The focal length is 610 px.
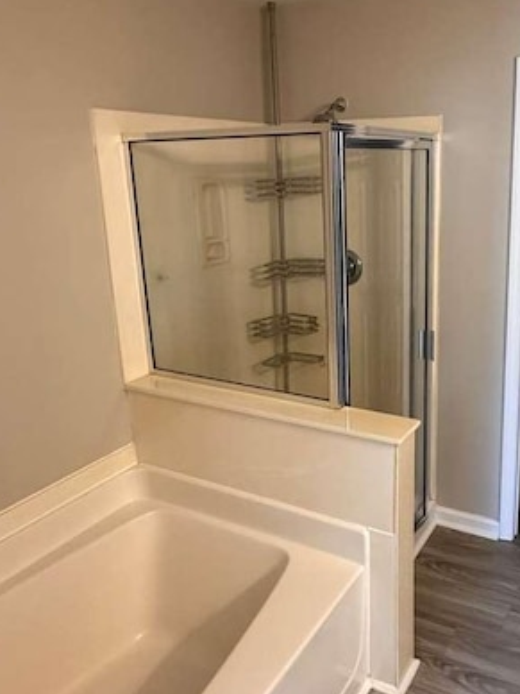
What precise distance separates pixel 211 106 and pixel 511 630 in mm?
2345

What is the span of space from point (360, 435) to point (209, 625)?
0.89m

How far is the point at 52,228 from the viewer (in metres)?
2.03

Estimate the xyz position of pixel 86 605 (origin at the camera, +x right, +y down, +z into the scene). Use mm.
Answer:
(-535, 833, 2183)

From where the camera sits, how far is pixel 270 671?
63.4 inches

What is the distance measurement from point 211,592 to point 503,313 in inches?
60.7

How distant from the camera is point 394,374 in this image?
2535 millimetres

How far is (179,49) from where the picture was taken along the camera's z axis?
7.63 ft

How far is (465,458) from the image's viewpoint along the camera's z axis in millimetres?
2723

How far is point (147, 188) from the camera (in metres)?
2.27

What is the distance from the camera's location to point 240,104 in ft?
8.77

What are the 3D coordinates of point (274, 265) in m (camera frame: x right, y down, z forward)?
(0.08, -0.34, 2.50)

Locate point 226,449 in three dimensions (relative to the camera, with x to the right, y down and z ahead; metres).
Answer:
(-0.09, 0.35, 2.19)

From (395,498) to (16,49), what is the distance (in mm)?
1707

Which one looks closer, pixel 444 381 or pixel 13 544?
pixel 13 544

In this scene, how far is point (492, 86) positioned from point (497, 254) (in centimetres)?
66

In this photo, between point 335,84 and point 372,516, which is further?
point 335,84

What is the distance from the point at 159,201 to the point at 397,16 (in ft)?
4.01

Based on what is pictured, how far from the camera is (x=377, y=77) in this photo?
2.49 metres

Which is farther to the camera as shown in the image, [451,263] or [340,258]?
[451,263]

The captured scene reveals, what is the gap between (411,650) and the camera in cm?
213
